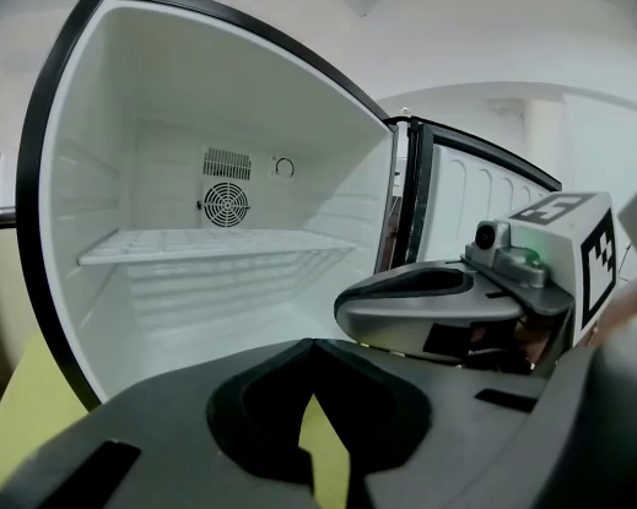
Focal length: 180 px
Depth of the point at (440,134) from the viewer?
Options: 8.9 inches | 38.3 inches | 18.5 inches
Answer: 8.9 inches
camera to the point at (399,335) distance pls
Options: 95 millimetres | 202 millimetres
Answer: 95 millimetres
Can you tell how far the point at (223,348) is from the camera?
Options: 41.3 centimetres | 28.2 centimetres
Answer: 28.2 centimetres
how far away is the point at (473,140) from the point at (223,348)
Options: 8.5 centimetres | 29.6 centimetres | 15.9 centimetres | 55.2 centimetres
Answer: 55.2 centimetres
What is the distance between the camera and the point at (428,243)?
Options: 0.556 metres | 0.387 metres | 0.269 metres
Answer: 0.269 metres
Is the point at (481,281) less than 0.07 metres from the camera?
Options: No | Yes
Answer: No
